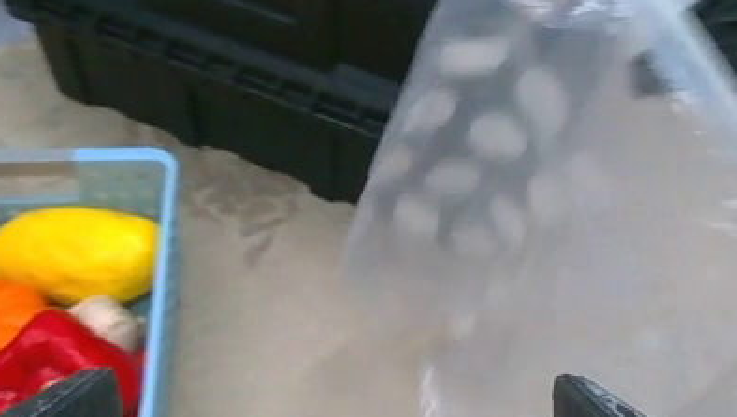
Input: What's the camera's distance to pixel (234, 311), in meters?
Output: 0.530 meters.
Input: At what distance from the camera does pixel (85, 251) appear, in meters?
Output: The camera is 0.489 meters from pixel (85, 251).
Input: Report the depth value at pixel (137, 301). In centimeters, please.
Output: Close to 52.0 centimeters.
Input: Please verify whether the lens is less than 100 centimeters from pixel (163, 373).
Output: Yes
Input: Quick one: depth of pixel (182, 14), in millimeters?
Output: Looks like 523 millimeters.
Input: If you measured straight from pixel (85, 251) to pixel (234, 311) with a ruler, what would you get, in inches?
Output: Just about 4.0 inches.
